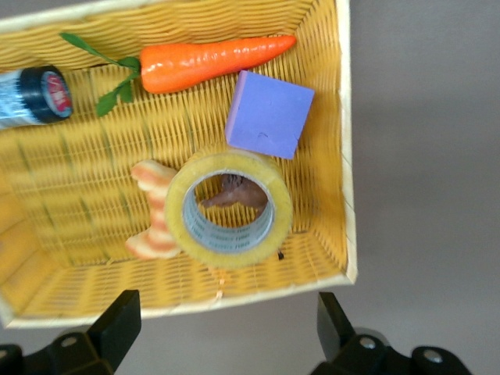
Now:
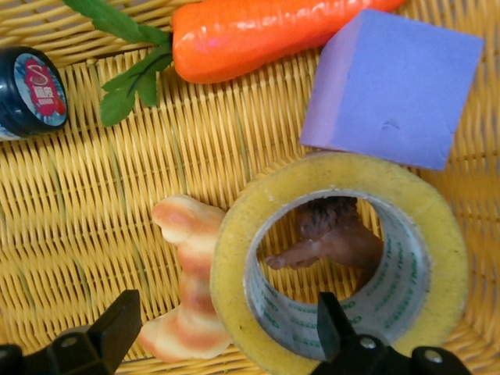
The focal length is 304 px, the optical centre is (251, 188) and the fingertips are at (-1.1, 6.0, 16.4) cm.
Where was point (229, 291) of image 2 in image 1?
[173, 218]
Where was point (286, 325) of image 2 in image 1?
[207, 236]
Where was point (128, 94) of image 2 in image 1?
[113, 97]
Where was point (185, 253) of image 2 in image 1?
[152, 197]
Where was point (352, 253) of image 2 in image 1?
[250, 200]
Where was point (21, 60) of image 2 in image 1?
[44, 77]
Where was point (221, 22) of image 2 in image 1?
[171, 61]
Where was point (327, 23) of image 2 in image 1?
[238, 62]
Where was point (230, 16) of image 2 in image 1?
[176, 57]
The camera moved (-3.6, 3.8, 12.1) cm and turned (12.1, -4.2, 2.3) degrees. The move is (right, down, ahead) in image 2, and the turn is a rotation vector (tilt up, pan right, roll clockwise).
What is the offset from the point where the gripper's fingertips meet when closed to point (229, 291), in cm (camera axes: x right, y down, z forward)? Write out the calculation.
In image 1: (173, 218)
Lens distortion: small
Corrected for the turn = (173, 218) rotated by (-12.1, 4.2, -2.3) degrees = (196, 287)
Disparity in x = 196 - 229 = -33 px
Pixels from centre = 196 - 251 = -55 px
Depth = (focal length * move right - pixels from centre * move ahead) / disparity = (304 * (-3.6) - (-55) * 12.1) / (-33) = (-1094.4 - (-665.5)) / (-33) = -428.9 / (-33) = 13.0 cm
Right of the camera = (x - centre x) * depth / focal length = (229 - 251) * 13.0 / 304 = -0.9 cm
Down from the camera = (y - centre y) * depth / focal length = (291 - 188) * 13.0 / 304 = 4.4 cm
From the fingertips = (right, down, depth) - fingertips = (-0.9, 4.4, 13.0) - (-1.1, 6.0, 16.4) = (0.2, -1.6, -3.4) cm
Between the fingers? no
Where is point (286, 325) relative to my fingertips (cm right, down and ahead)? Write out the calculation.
In image 1: (207, 236)
Lens distortion: small
Corrected for the turn = (207, 236) rotated by (-12.1, 4.2, -2.3) degrees = (231, 306)
Disparity in x = 231 - 286 = -55 px
Pixels from centre = 231 - 251 = -20 px
Depth = (focal length * move right - pixels from centre * move ahead) / disparity = (304 * (-3.6) - (-20) * 12.1) / (-55) = (-1094.4 - (-242)) / (-55) = -852.4 / (-55) = 15.5 cm
Right of the camera = (x - centre x) * depth / focal length = (286 - 251) * 15.5 / 304 = 1.8 cm
Down from the camera = (y - centre y) * depth / focal length = (325 - 188) * 15.5 / 304 = 7.0 cm
From the fingertips = (right, down, depth) - fingertips = (1.8, 7.0, 15.5) - (-1.1, 6.0, 16.4) = (2.9, 1.0, -0.9) cm
Between the fingers? maybe
